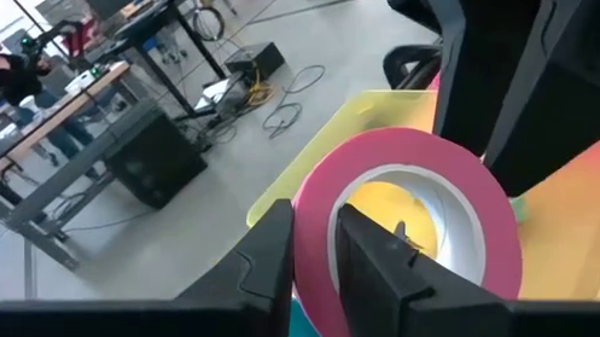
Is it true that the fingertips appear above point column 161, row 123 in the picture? No.
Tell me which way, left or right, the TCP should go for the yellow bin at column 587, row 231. That's right.
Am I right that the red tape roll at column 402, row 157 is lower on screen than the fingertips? No.
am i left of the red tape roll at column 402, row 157 Yes.
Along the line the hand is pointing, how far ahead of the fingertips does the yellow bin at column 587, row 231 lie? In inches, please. About 4 inches, forward only.
